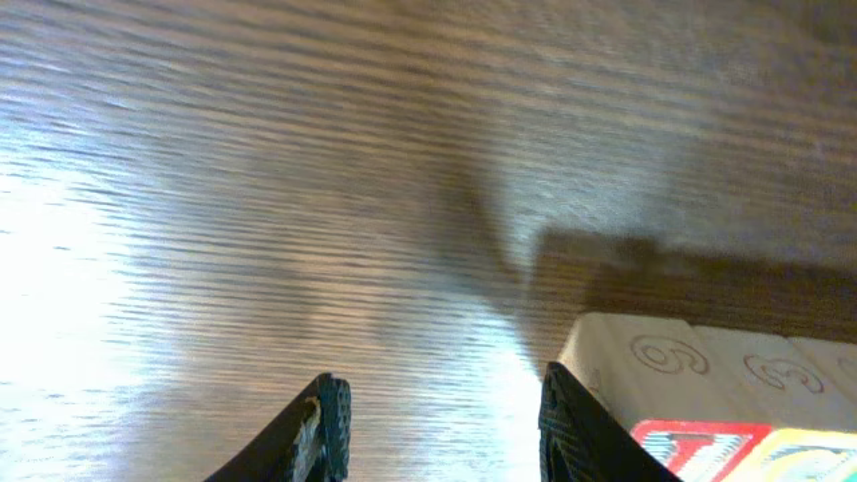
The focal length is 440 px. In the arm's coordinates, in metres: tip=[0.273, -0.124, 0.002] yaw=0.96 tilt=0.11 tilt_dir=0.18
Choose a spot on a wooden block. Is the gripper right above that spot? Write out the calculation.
Wooden block: pixel (832, 355)
Where the gripper would land: (421, 346)
Gap right in the image ≈ 0.109 m
Gap up in the image ≈ -0.006 m
Image right, in the arm's axes = (cos(yaw), sin(yaw)) = (cos(0.96), sin(0.96)) = (0.574, 0.819)
Image up, in the arm's axes = (-sin(yaw), cos(yaw)) = (-0.819, 0.574)
Move = gap right × image right + gap up × image up = 0.109 × (0.574, 0.819) + (-0.006) × (-0.819, 0.574) = (0.067, 0.086) m
Goal = tip + move = (0.273, -0.124) + (0.067, 0.086) = (0.340, -0.038) m
Length of the move = √(0.067² + 0.086²) = 0.109 m
Lined up (within 0.02 m)? 0.109 ≥ 0.02, so no
